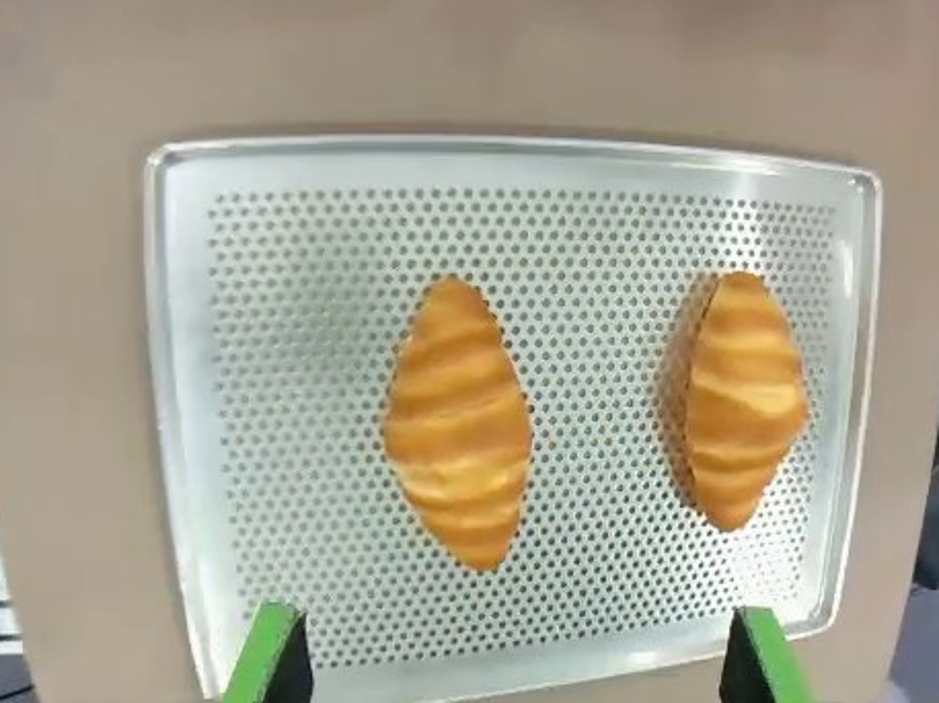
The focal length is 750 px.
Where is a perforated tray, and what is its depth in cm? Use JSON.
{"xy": [294, 251], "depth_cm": 34.5}
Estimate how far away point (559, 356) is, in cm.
39.0
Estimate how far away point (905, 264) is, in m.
0.435
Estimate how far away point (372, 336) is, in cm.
36.4
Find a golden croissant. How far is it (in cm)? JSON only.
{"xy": [459, 436], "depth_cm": 33.9}
